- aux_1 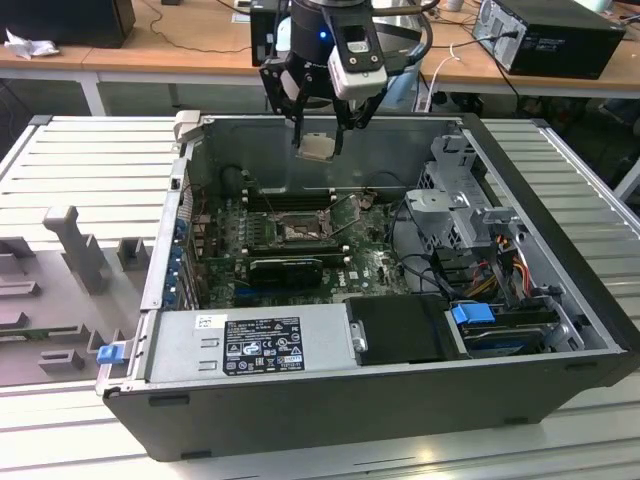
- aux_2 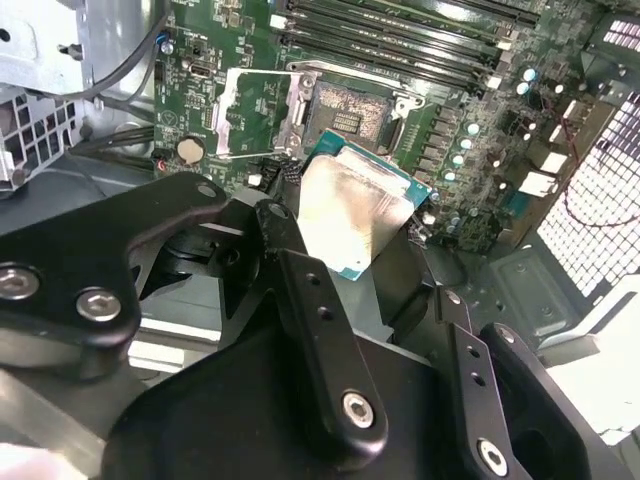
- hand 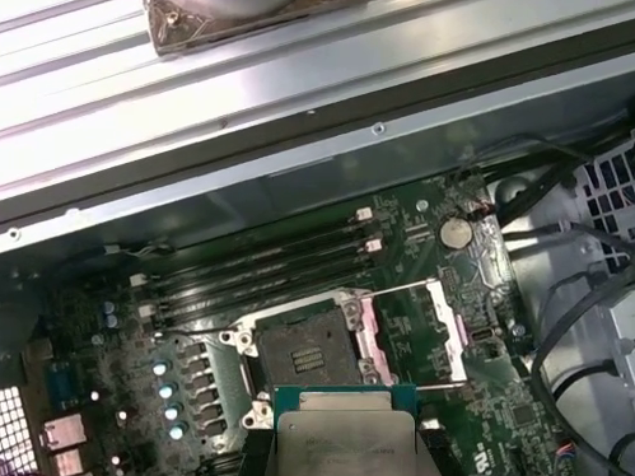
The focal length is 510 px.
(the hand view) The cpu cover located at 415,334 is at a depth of 0.32 m.
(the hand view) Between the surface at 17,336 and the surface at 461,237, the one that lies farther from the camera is the surface at 461,237.
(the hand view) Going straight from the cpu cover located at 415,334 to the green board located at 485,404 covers 0.06 m.
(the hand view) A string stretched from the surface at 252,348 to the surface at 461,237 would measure 0.15 m.
